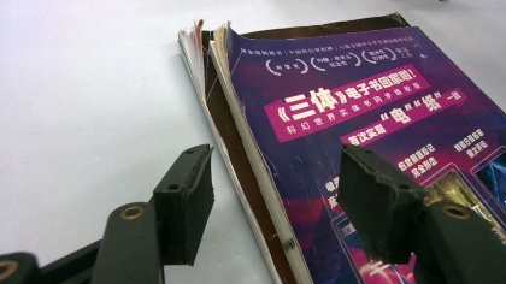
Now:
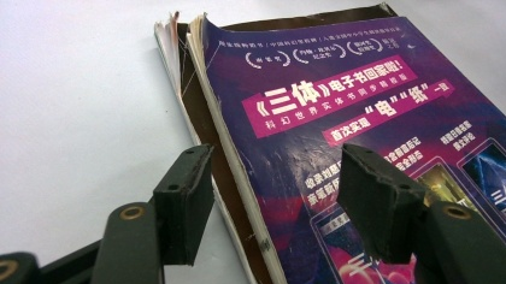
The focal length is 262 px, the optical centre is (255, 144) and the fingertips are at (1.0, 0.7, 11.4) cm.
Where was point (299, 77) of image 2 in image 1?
[317, 84]
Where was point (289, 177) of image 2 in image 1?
[310, 180]
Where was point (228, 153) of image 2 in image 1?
[251, 156]
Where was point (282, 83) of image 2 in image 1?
[301, 90]
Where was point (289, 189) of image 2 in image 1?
[311, 192]
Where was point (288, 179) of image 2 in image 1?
[309, 182]
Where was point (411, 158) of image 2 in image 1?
[426, 164]
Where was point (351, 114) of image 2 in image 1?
[367, 121]
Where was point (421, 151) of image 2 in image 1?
[435, 157]
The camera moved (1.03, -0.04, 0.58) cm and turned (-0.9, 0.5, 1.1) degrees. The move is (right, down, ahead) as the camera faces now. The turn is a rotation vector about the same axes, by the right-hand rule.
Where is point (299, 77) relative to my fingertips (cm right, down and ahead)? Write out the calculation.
In image 1: (317, 84)
Lens distortion: small
With the camera's turn undone = (317, 84) rotated by (0.9, -0.5, -1.1) degrees = (314, 79)
Parallax in x = 314 - 299 = 15 px
Pixels from centre = 314 - 255 = 59 px
Depth = (focal length × move right - pixels from centre × move ahead) / parallax = (262 × 1.03 - 59 × 0.58) / 15 = (269.86 - 34.22) / 15 = 235.64 / 15 = 15.7 cm
Right of the camera = (x - centre x) × depth / focal length = (299 - 255) × 15.7 / 262 = 2.6 cm
Down from the camera = (y - centre y) × depth / focal length = (77 - 144) × 15.7 / 262 = -4.0 cm
Offset = (right, down, depth) - fingertips = (2.6, -4.0, 15.7) - (1.0, 0.7, 11.4) = (1.6, -4.7, 4.3) cm
Between the fingers? no
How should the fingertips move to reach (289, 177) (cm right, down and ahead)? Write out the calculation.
In image 1: (310, 180)
Lens distortion: small
With the camera's turn undone = (310, 180) rotated by (0.9, -0.5, -1.1) degrees = (308, 175)
Parallax in x = 308 - 289 = 19 px
Pixels from centre = 308 - 255 = 53 px
Depth = (focal length × move right - pixels from centre × move ahead) / parallax = (262 × 1.03 - 53 × 0.58) / 19 = (269.86 - 30.74) / 19 = 239.12 / 19 = 12.6 cm
Right of the camera = (x - centre x) × depth / focal length = (289 - 255) × 12.6 / 262 = 1.6 cm
Down from the camera = (y - centre y) × depth / focal length = (177 - 144) × 12.6 / 262 = 1.6 cm
Offset = (right, down, depth) - fingertips = (1.6, 1.6, 12.6) - (1.0, 0.7, 11.4) = (0.6, 0.9, 1.2) cm
Between the fingers? maybe
